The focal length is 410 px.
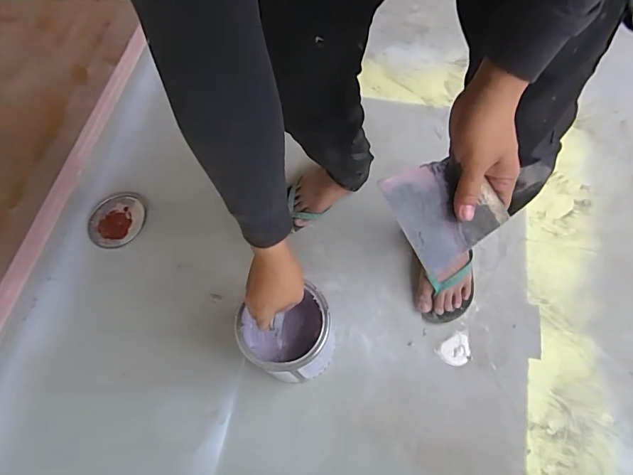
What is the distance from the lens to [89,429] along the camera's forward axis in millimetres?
816

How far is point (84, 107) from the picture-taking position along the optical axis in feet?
3.465

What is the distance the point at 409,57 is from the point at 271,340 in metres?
0.903

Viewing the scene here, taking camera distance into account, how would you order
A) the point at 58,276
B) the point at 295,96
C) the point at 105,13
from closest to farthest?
the point at 295,96 < the point at 58,276 < the point at 105,13

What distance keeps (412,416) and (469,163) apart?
23.07 inches

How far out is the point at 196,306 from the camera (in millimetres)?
917

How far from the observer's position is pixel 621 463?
0.700 meters

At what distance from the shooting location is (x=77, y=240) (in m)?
1.000

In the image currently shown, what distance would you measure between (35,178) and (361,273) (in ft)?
2.629

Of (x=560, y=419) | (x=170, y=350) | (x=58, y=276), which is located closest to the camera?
(x=560, y=419)

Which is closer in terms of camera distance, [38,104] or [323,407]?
[323,407]

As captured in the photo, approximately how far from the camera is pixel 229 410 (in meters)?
0.814

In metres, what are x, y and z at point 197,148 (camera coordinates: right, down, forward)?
(-0.122, -0.091, 0.421)

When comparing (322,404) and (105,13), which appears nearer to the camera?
(322,404)

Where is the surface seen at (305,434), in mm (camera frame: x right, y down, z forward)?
(-22, 384, 794)

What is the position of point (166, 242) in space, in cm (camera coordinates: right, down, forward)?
(-35.9, 1.3, 97.9)

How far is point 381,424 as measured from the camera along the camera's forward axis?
800 millimetres

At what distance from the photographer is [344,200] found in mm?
960

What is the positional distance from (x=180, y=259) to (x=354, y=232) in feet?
1.352

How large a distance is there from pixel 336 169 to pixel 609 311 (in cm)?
62.9

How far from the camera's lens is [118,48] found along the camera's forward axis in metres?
1.145

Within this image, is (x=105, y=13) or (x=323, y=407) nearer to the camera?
(x=323, y=407)

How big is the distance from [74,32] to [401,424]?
4.312 feet
